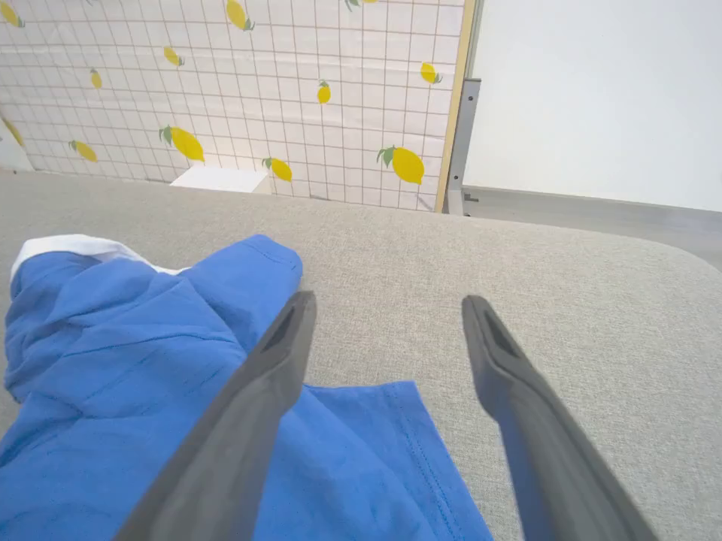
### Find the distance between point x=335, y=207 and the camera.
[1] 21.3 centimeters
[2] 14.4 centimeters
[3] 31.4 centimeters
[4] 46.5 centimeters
4

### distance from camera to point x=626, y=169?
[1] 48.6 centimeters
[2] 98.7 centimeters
2

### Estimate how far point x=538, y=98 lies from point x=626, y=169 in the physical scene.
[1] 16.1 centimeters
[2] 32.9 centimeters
2

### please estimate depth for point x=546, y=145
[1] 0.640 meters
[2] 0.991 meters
2

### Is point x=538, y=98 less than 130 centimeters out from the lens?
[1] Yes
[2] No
1

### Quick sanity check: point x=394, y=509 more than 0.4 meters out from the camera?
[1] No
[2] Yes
1

